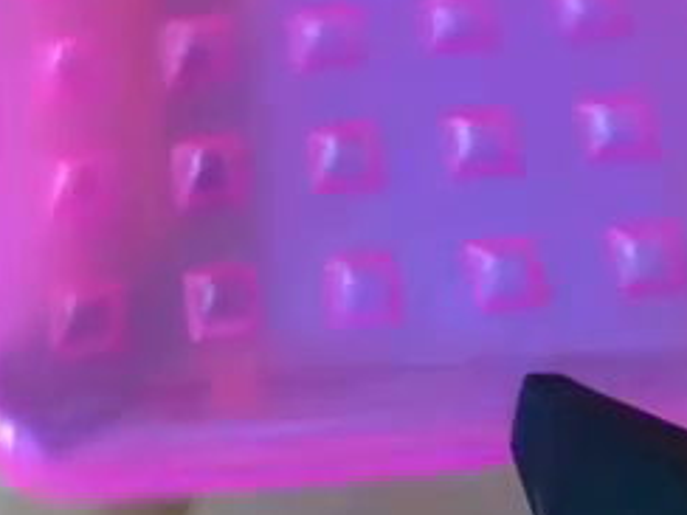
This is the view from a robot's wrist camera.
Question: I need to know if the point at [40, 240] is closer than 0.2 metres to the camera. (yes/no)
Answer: Yes

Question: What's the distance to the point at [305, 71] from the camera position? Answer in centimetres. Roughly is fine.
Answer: About 12 centimetres

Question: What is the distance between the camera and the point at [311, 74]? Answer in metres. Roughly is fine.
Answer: About 0.12 metres

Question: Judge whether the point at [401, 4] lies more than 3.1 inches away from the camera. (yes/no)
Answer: Yes

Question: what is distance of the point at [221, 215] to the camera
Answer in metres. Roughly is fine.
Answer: About 0.11 metres

